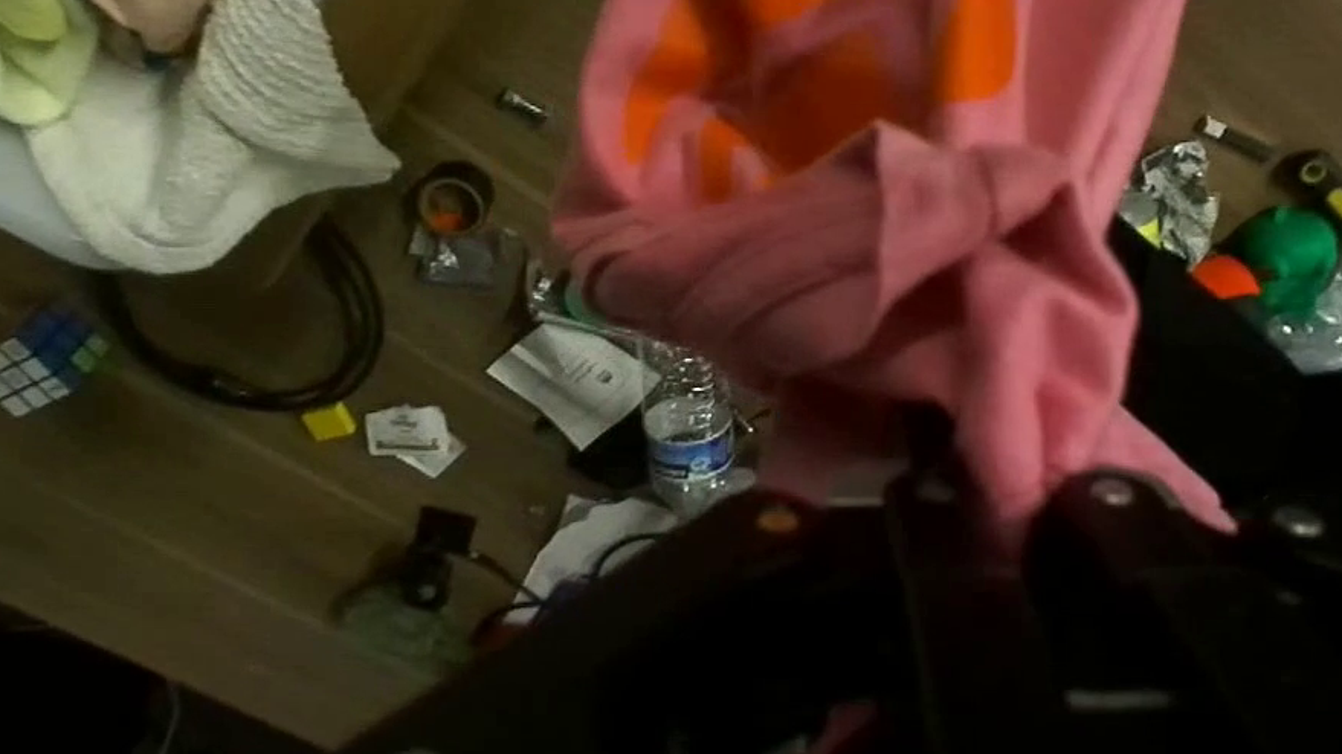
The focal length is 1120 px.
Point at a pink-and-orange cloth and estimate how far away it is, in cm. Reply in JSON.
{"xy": [878, 63], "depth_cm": 14.8}
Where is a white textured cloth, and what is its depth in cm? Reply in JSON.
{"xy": [185, 151], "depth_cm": 37.0}
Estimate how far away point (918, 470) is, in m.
0.135
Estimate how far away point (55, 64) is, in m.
0.391
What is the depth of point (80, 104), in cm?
40.5
